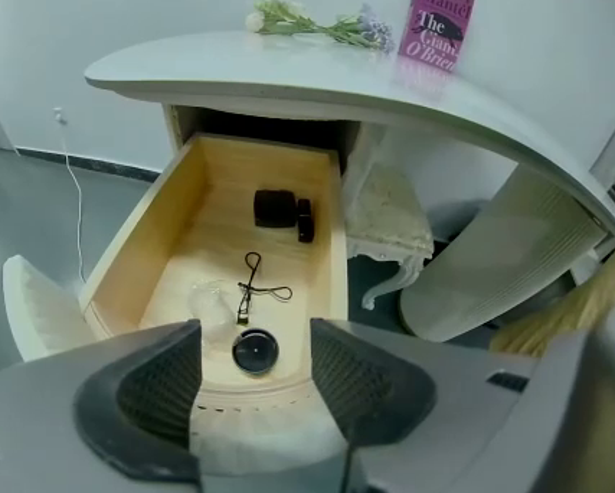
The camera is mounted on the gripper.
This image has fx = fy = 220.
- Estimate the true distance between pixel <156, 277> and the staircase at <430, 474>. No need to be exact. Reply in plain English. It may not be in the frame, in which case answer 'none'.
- none
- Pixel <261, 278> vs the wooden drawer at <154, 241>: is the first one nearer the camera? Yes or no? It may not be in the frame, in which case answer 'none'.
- No
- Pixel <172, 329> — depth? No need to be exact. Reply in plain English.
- I'd estimate 0.07 m.
